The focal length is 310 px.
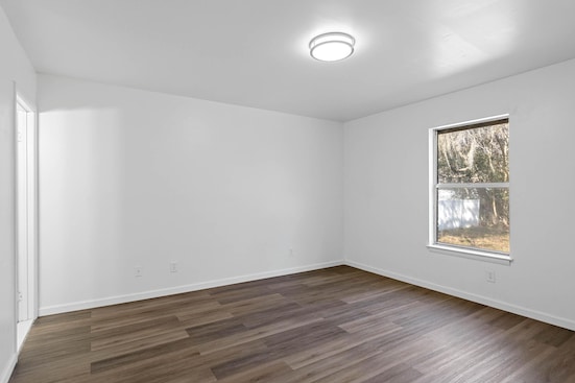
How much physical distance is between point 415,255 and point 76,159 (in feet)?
14.6

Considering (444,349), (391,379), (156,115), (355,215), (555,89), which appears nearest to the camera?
(391,379)

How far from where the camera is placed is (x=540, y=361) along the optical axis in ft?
7.82

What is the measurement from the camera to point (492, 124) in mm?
3666

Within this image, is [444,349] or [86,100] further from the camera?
[86,100]

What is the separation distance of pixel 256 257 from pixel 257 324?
1611 millimetres

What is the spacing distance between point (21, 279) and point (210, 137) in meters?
2.56

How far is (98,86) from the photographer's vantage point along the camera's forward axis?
351 centimetres

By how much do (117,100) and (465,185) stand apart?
438cm

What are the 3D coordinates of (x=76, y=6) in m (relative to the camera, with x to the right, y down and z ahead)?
(-1.44, -1.26, 2.07)

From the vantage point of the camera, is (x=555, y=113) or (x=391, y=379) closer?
(x=391, y=379)

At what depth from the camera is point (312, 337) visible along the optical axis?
9.11 ft

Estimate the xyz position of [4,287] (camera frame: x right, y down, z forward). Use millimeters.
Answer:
(-1938, 658, 2089)

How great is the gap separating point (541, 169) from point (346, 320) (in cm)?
249

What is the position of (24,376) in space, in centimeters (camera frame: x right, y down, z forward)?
(-186, 130, 216)

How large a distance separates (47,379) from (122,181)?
6.89 ft

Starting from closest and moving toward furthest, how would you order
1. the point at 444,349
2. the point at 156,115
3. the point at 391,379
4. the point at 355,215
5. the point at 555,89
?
the point at 391,379
the point at 444,349
the point at 555,89
the point at 156,115
the point at 355,215

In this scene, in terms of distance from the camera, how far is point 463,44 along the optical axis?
2.63 meters

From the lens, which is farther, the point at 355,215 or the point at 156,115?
the point at 355,215

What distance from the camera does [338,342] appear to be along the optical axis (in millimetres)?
2681

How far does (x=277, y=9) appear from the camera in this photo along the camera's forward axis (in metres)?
2.11

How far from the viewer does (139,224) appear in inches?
147

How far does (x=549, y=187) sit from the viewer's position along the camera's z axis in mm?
3095
